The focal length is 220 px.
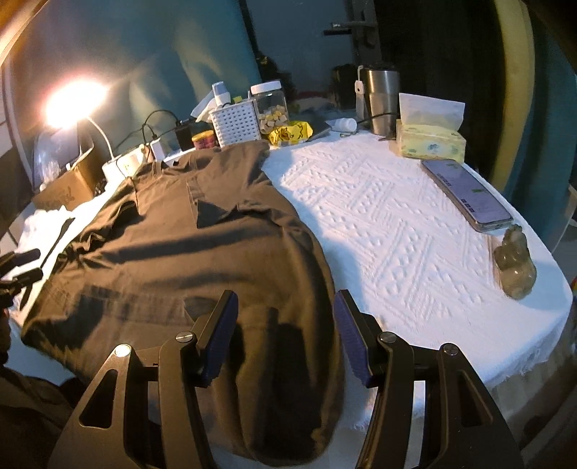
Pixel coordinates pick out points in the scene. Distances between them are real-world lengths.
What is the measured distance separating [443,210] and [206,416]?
0.996ft

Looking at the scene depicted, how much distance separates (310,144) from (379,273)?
33.4 centimetres

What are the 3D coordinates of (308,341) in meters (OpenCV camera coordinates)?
(0.016, 0.072, 0.141)

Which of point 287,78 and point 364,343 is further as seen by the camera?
point 287,78

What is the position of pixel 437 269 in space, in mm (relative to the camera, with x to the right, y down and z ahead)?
(134, 29, 161)

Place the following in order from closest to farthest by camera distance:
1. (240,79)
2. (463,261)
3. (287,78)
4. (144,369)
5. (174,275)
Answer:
(144,369)
(463,261)
(174,275)
(240,79)
(287,78)

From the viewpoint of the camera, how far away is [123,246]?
25.2 centimetres

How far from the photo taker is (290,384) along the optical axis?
4.78 inches

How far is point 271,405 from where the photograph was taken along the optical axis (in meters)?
0.110

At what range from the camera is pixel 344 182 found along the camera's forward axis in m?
0.292

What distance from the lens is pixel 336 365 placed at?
0.126m

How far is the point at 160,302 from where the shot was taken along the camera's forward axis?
18.5 cm

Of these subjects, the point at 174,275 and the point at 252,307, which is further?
the point at 174,275

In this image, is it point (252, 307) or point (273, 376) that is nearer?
point (273, 376)

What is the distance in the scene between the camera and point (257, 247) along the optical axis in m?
0.219

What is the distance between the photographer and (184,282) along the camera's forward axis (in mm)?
200

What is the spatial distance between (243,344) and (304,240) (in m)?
0.104

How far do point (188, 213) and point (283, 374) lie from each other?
256 mm

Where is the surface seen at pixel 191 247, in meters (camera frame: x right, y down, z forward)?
(-0.106, 0.012, 0.238)

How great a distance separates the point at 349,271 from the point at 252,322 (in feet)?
0.297

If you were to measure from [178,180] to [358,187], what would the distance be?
344mm

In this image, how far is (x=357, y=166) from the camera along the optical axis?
32.0 centimetres

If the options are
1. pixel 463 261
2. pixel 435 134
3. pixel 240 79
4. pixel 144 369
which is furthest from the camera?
pixel 240 79
